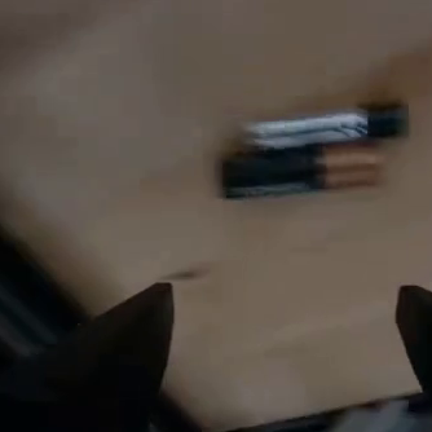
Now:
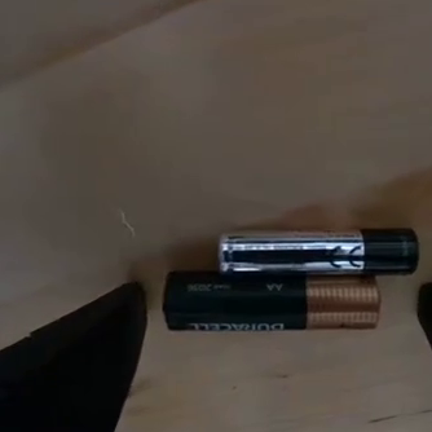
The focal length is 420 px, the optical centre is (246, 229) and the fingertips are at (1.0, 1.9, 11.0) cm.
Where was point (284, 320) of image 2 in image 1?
[306, 180]
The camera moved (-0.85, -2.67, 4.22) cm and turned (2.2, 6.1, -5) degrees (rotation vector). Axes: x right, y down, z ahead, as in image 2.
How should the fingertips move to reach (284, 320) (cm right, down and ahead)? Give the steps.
Same point in image 1: (306, 180)
Lens distortion: small
Without the rotation = (306, 180) rotated by (-2.2, -6.1, 5) degrees = (264, 200)
Shift in y = 200 − 320 = -120 px
Pixels from centre = 200 − 229 = -29 px
Depth = (focal length × move down − pixels from centre × move ahead) ÷ shift = (420 × (-2.67) − (-29) × 4.22) ÷ (-120) = (-1121.4 − (-122.38)) ÷ (-120) = -999.02 ÷ (-120) = 8.3 cm
Right of the camera = (x − centre x) × depth ÷ focal length = (284 − 246) × 8.3 ÷ 420 = 0.8 cm
Down from the camera = (y − centre y) × depth ÷ focal length = (320 − 229) × 8.3 ÷ 420 = 1.8 cm
Offset = (right, down, depth) − fingertips = (0.8, 1.8, 8.3) − (1.0, 1.9, 11.0) = (-0.2, -0.1, -2.7) cm
If I closed now, would that point be between the fingertips? yes
